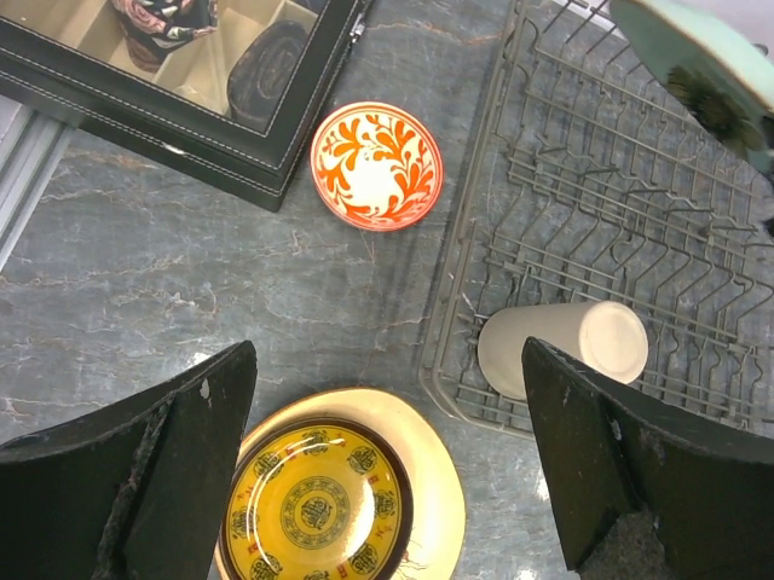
the fingertips are the origin. camera axes are x right, y down, z forward. where is the beige cup, in cm? -> [14.6, 1.0, 18.0]
